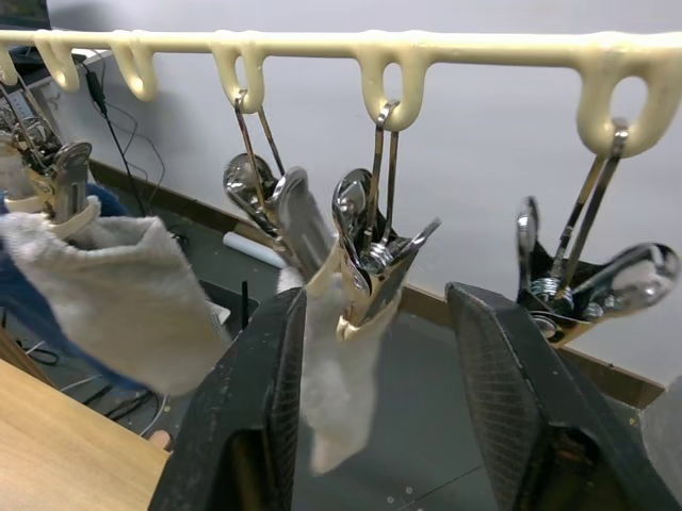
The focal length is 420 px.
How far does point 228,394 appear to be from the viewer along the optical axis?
0.212ft

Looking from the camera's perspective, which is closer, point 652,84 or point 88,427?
point 652,84

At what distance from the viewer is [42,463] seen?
307 mm

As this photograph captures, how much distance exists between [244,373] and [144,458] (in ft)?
1.010

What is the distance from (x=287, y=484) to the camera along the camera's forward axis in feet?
0.231

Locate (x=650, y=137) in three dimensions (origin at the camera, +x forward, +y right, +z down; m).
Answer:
(0.112, 0.085, -0.031)

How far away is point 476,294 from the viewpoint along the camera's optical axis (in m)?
0.095

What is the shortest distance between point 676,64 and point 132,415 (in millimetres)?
1127

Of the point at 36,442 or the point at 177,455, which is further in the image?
the point at 36,442

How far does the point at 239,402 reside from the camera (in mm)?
63

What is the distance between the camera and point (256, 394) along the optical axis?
64 mm

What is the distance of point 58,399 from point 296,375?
353 mm

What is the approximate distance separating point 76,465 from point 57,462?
0.050 feet

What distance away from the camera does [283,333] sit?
7.7 cm

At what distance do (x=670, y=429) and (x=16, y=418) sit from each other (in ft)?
3.539

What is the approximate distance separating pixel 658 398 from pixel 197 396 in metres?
1.127

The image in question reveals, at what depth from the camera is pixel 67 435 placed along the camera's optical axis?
32.1cm

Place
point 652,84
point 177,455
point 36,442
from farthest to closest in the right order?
point 36,442, point 652,84, point 177,455

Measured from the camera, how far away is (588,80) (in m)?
0.107

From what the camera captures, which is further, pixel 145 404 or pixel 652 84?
pixel 145 404

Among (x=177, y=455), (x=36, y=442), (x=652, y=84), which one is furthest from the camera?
(x=36, y=442)

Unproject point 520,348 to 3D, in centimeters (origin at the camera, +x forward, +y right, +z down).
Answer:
(7.0, 3.0, 1.6)

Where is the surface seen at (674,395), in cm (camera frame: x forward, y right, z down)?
(83.7, 67.9, 29.3)
